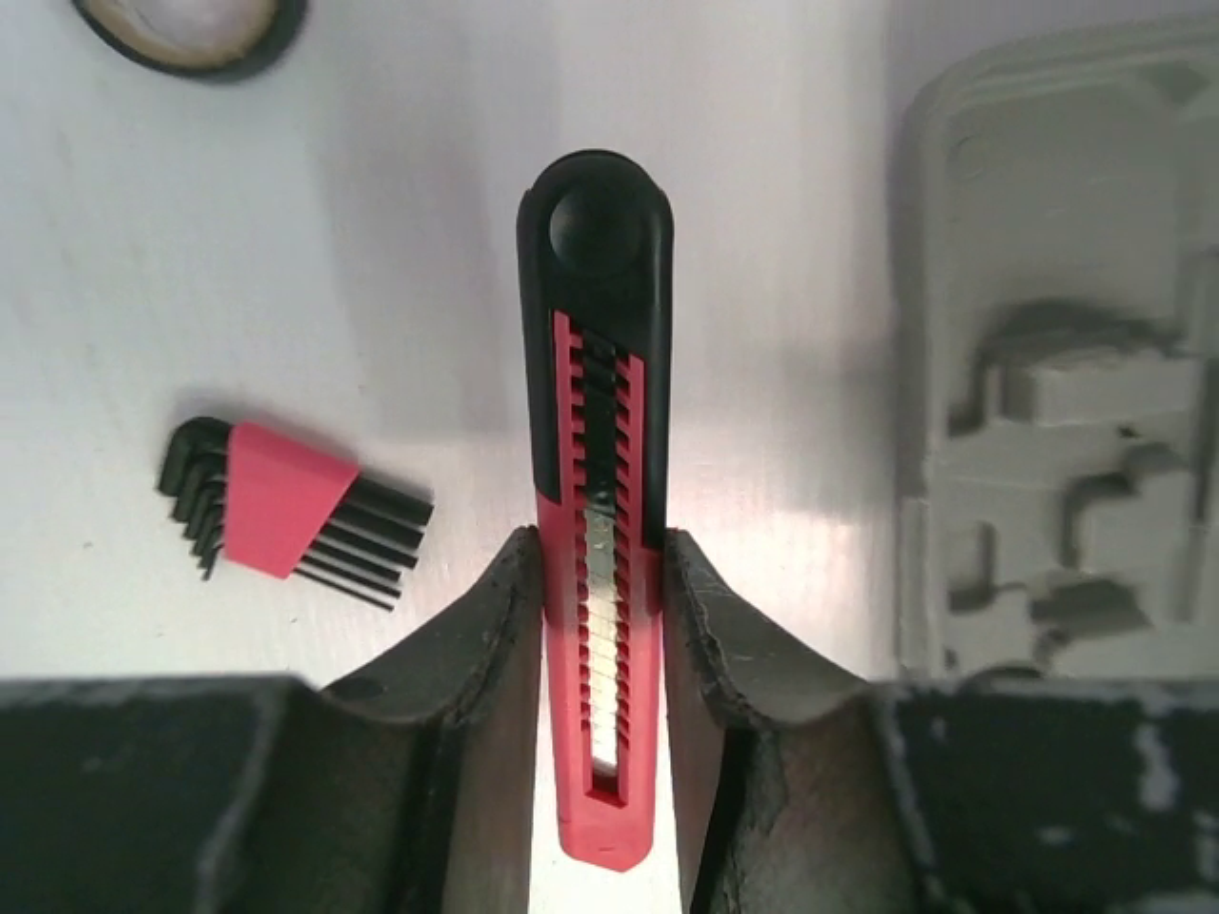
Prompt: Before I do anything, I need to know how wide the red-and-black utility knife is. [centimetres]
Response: 2.2 centimeters

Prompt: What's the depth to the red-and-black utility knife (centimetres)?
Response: 11.2 centimeters

